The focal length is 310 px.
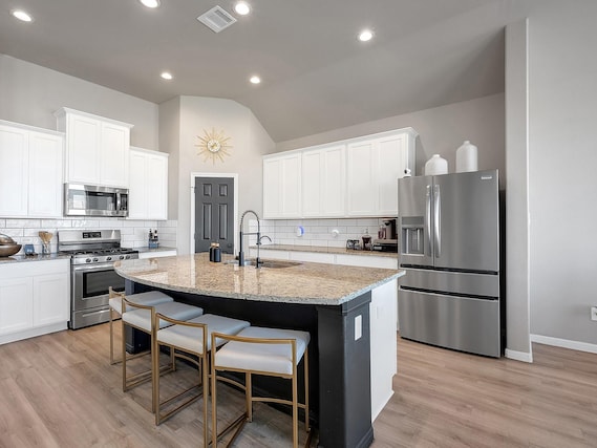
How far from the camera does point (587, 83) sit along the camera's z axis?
125 inches

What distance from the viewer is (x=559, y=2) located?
115 inches

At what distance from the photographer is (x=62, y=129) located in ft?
13.1

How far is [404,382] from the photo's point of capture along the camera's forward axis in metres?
2.57

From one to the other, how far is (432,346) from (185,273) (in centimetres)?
268

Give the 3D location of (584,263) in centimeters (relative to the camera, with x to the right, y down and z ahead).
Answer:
(290, 41, 323)

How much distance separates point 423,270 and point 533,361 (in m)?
1.25

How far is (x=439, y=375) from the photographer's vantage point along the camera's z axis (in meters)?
2.71

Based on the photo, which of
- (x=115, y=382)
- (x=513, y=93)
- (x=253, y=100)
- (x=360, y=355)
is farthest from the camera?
(x=253, y=100)

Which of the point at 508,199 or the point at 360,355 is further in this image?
the point at 508,199

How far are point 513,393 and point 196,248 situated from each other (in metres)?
4.29

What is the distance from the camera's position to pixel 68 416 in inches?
81.6

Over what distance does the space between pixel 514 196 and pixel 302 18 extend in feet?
8.91

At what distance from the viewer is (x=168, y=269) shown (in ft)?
8.06

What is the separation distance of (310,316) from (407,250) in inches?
77.5

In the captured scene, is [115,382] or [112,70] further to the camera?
[112,70]

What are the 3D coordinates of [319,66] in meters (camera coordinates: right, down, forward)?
(0.27, -2.05, 4.09)

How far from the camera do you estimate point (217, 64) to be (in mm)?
4043

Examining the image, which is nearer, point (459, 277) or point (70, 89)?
point (459, 277)

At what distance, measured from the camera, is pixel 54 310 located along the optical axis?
3.61 m

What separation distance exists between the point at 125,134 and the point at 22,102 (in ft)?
3.88

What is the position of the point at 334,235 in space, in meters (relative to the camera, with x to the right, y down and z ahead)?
(0.57, 0.19, 5.03)

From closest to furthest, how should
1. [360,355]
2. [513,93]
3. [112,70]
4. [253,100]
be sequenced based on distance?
[360,355], [513,93], [112,70], [253,100]
